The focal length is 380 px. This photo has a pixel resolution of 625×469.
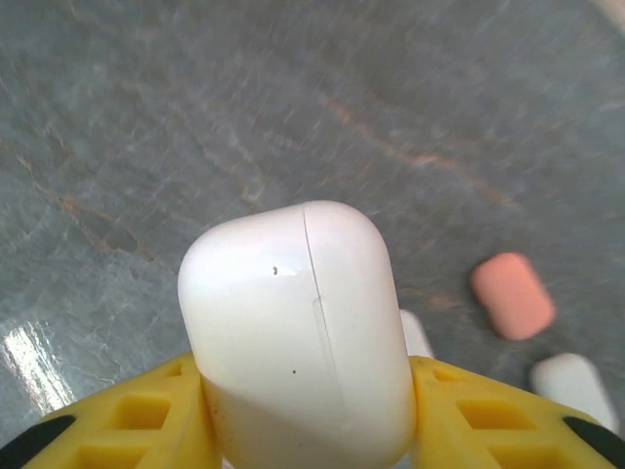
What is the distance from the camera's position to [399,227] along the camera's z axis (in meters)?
0.29

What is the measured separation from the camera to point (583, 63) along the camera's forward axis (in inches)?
14.22

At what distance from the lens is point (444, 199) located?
302 mm

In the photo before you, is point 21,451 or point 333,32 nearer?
point 21,451

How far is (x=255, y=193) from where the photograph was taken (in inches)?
10.99

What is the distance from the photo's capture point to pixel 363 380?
74mm

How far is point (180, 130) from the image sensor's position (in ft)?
0.93

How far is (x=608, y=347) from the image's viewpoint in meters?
0.29

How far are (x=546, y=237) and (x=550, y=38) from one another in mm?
201

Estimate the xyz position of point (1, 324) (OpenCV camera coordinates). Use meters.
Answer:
(-0.195, 0.058, 0.234)

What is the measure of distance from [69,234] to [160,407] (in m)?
0.23

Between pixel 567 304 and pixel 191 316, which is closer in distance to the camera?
pixel 191 316

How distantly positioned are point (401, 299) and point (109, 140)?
24.0 centimetres

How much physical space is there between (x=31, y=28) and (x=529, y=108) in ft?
1.34

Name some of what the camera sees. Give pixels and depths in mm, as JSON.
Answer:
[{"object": "white charging case", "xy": [303, 322], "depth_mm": 72}]

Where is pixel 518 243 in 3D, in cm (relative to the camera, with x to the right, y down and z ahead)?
(16.1, 1.0, 30.2)

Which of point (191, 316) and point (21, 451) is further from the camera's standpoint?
point (191, 316)

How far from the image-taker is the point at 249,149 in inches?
11.31
